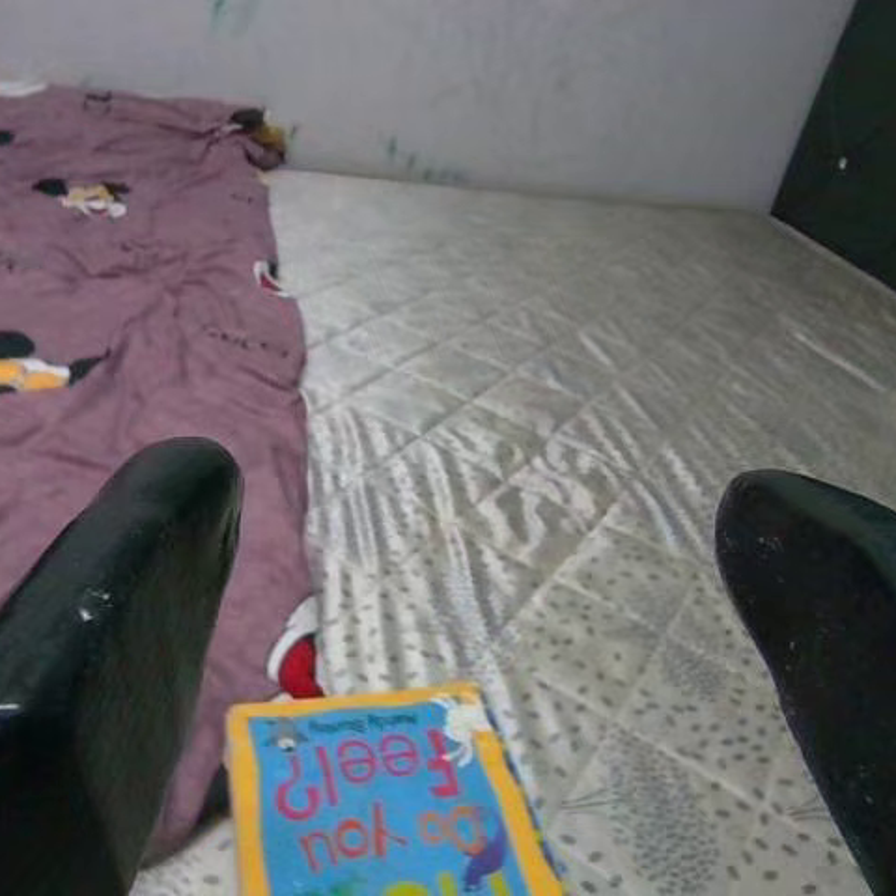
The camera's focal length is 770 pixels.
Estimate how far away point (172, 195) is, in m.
1.091
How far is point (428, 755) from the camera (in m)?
0.444
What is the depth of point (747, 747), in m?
0.494
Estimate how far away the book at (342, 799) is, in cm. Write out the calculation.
Real size: about 15.8 cm
Edges: (238, 805), (521, 789)
Size in the image = sqrt((521 - 238)^2 + (805 - 789)^2) = 283 px
Depth = focal length * real size / size in the image = 770 * 15.8 / 283 = 43.0 cm
